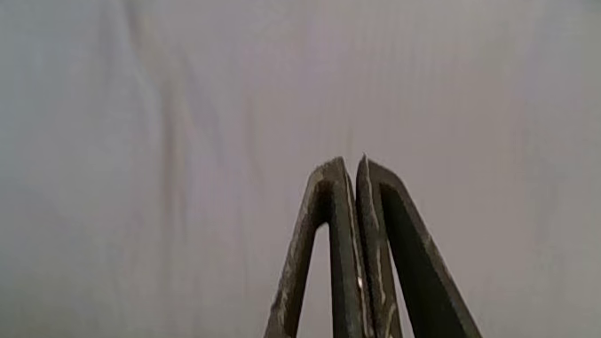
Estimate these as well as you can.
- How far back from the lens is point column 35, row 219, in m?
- Approximately 0.319 meters.
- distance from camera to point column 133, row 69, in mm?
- It's about 362 millimeters away.
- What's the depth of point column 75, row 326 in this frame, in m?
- 0.308 meters, roughly.
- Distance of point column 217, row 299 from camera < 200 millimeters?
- No
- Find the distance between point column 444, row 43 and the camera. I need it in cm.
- Estimated at 37.6 centimeters.
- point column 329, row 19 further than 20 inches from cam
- No
